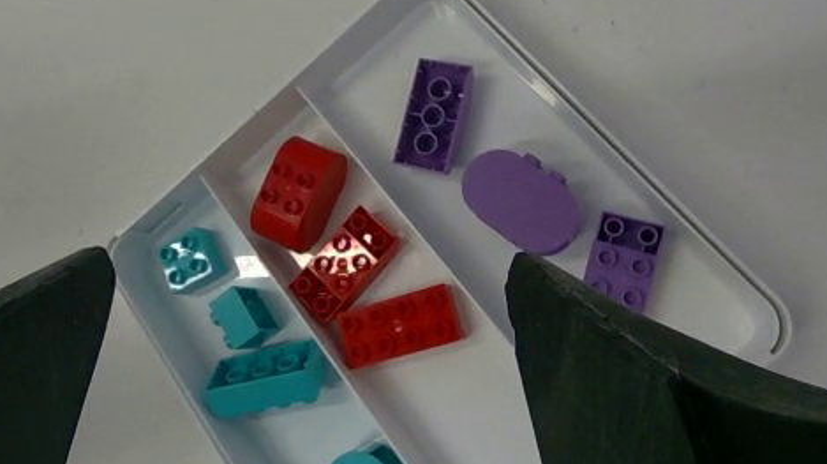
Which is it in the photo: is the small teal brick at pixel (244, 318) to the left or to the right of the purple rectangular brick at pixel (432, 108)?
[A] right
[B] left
B

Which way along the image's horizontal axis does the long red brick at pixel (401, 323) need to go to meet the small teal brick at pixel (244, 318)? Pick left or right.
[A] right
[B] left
B

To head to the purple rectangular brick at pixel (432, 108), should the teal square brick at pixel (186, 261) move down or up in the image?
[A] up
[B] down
A

